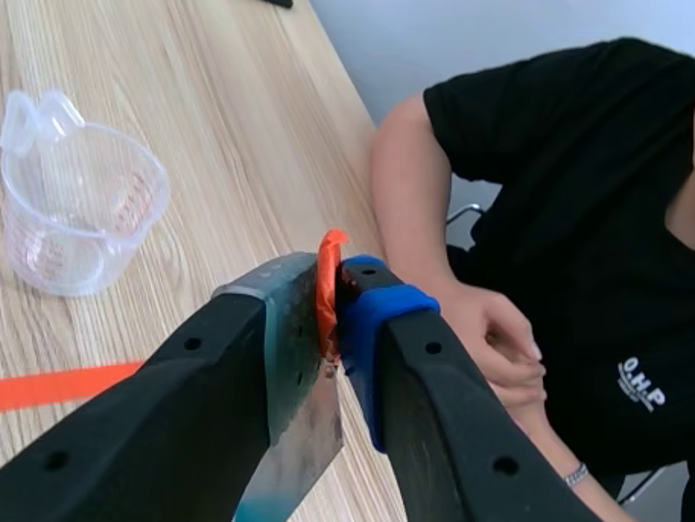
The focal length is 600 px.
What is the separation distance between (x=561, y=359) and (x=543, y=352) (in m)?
0.024

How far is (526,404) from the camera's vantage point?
50.2 centimetres

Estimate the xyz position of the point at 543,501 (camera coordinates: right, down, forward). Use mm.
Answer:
(20, 25, 60)

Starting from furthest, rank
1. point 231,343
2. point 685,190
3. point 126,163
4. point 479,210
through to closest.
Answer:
point 479,210, point 685,190, point 126,163, point 231,343

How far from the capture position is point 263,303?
0.103 m

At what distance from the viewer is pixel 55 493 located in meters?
0.060

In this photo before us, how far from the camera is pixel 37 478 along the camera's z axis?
0.062m

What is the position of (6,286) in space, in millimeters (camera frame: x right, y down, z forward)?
(-218, 17, 393)

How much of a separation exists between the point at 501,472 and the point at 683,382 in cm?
54.4

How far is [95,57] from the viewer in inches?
21.99

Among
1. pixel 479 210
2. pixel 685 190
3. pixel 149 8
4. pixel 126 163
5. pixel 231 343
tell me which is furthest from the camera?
pixel 479 210

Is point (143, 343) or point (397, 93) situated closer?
point (143, 343)

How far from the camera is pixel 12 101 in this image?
1.292 feet

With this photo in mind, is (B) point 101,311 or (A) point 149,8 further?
(A) point 149,8

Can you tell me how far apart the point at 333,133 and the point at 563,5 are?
16.16 inches

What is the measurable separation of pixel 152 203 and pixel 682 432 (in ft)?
1.629

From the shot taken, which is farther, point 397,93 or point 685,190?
point 397,93

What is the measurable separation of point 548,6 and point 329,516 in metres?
0.747

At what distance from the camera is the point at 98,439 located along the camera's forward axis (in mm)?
68

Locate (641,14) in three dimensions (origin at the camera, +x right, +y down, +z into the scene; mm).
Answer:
(410, -345, 802)

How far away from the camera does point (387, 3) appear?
2.935 ft

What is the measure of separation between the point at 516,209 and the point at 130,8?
1.491ft

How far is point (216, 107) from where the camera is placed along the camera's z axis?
609mm
